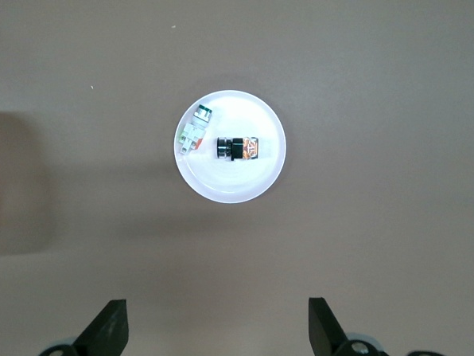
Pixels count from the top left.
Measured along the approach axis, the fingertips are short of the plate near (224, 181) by 376 mm.
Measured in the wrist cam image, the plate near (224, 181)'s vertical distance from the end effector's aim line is 36 mm up.
